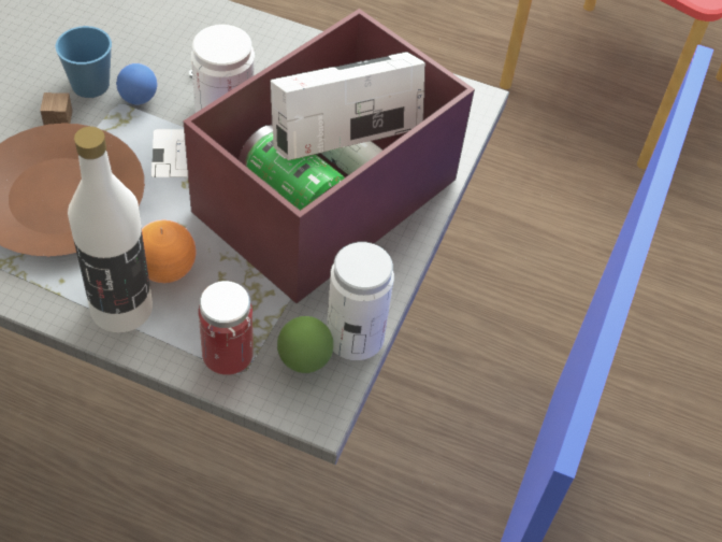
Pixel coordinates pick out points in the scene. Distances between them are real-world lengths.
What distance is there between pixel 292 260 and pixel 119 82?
1.344 feet

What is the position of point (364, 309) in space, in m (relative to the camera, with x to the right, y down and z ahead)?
(0.004, 0.042, 1.227)

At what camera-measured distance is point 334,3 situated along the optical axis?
109.78 inches

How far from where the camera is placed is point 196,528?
193.7cm

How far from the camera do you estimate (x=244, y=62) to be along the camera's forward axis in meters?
1.443

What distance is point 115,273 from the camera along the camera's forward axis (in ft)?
4.018

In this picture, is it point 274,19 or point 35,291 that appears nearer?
point 35,291

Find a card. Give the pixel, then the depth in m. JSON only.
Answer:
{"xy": [169, 154], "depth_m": 1.492}

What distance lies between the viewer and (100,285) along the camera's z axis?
4.075 ft

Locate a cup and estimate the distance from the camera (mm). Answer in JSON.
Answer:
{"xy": [86, 50], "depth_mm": 1549}

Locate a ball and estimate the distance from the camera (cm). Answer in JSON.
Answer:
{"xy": [305, 344], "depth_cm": 125.7}

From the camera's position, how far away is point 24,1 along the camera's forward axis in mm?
1658

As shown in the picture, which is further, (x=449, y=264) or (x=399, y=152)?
(x=449, y=264)

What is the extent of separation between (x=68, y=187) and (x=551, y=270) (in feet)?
3.914

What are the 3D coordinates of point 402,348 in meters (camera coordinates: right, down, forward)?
(0.082, 0.155, 2.189)

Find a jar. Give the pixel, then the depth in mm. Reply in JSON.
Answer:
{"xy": [359, 300], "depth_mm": 1214}

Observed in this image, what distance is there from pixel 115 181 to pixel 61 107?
1.257 feet

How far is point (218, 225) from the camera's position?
139.6 cm

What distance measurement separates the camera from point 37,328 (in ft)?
4.318

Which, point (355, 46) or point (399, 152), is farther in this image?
point (355, 46)

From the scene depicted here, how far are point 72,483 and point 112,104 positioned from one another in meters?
0.769
